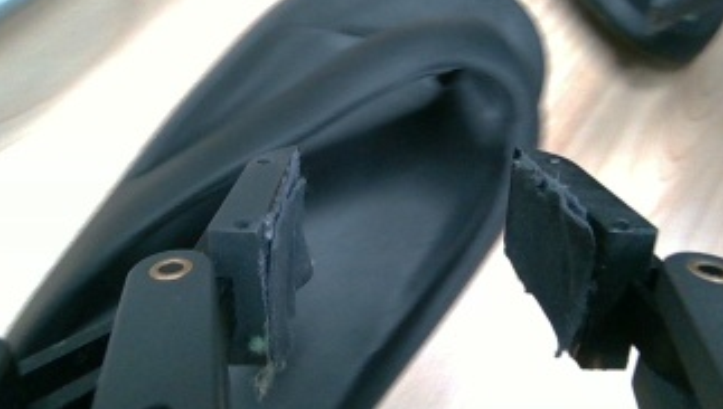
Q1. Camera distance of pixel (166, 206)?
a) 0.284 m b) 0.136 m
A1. b) 0.136 m

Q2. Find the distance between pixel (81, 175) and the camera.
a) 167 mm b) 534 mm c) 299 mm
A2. a) 167 mm

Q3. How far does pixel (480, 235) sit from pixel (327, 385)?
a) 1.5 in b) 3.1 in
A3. b) 3.1 in

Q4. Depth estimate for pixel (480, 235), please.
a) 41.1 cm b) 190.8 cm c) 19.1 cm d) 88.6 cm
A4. c) 19.1 cm

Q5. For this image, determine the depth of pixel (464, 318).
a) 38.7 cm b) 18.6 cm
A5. b) 18.6 cm

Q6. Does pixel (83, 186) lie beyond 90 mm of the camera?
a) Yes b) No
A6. a) Yes

